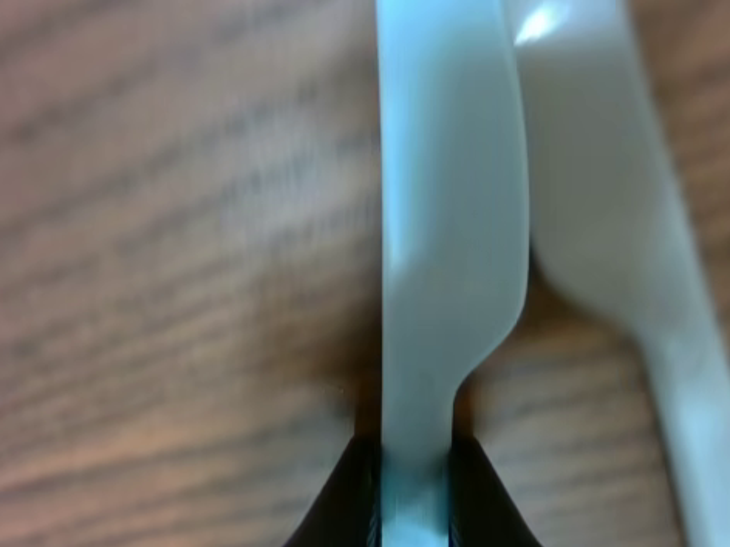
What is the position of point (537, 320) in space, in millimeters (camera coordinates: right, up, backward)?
(30, -8, -85)

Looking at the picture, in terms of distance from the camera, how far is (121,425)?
0.322 feet

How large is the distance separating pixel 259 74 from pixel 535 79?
1.60 inches

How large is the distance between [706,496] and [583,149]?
0.245 ft

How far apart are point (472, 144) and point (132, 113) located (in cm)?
5.2

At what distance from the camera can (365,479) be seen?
0.242 ft

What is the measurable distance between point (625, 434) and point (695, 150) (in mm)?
53

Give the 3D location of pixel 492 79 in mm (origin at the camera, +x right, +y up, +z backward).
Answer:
(19, 28, -71)

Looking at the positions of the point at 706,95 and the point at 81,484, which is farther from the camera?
the point at 81,484

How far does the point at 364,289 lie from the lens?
86 millimetres

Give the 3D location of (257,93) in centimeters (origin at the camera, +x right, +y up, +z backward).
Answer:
(-1.6, 2.7, -7.7)

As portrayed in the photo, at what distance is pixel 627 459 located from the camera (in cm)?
9.3

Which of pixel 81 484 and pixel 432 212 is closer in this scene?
pixel 432 212

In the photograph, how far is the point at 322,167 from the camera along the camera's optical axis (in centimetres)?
7.9

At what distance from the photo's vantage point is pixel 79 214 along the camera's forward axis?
0.09 m

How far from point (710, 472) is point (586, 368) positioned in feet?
0.11

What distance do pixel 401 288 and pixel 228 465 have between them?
0.164 ft

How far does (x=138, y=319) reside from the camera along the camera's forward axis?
9.0 centimetres

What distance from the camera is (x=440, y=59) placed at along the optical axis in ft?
0.23

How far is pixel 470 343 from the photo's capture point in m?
0.09

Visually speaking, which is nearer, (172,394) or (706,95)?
(706,95)
